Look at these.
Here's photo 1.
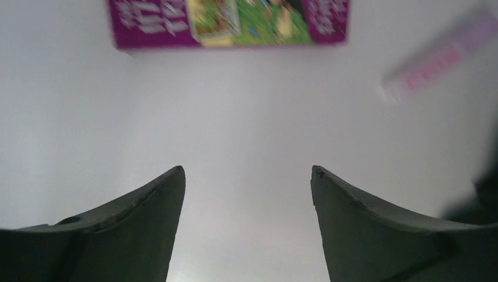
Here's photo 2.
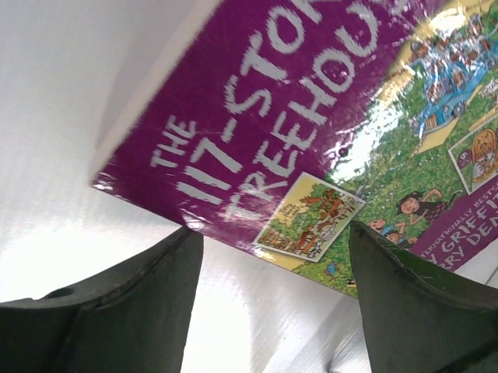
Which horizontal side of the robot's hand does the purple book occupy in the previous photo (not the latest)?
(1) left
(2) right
(1)
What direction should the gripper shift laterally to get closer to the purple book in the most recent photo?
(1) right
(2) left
(1)
